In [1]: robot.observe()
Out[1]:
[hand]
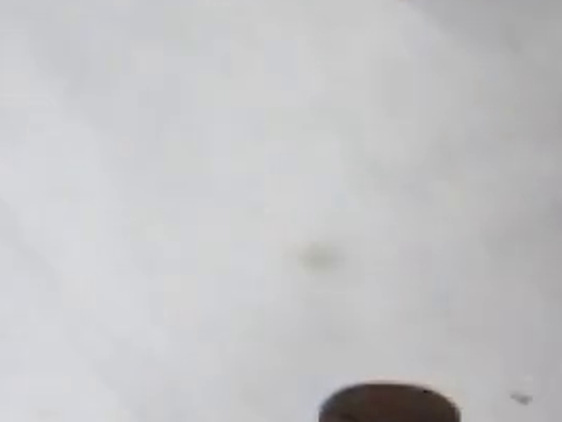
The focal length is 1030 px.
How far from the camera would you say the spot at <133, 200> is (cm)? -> 24.9
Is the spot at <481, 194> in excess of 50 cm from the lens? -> no
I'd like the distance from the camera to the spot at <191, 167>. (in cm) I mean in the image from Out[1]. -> 24.4
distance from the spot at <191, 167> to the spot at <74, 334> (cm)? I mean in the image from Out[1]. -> 5.1
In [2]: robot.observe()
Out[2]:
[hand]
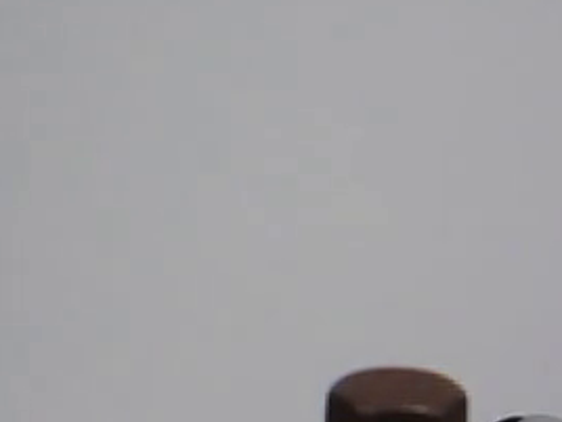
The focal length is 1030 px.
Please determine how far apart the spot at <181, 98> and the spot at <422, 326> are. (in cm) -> 20.5
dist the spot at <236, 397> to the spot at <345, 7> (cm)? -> 26.0
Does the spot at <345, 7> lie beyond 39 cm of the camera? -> yes
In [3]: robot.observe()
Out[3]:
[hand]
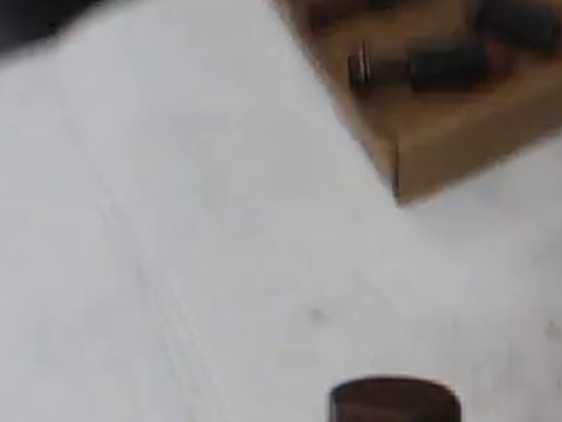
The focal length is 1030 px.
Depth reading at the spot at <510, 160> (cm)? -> 52.1
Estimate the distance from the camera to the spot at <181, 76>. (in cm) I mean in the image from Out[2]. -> 64.6
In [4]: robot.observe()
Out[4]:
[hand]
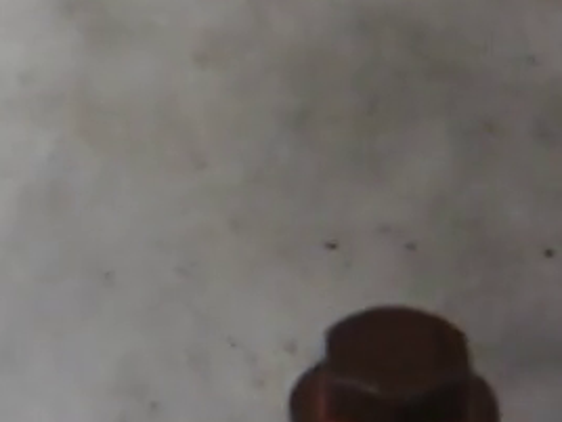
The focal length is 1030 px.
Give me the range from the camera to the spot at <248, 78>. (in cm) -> 12.5
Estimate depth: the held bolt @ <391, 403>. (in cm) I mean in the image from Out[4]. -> 8.7
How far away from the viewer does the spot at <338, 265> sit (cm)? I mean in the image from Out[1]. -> 23.3
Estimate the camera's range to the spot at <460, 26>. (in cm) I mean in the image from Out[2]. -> 59.5
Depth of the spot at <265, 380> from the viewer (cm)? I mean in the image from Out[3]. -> 45.3
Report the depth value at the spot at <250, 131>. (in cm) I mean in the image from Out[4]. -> 12.5
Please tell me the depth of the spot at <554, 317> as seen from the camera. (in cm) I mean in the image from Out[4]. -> 12.3
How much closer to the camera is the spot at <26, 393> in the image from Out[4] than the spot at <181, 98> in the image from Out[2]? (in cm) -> 51.7
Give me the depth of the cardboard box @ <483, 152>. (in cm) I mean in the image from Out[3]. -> 51.7
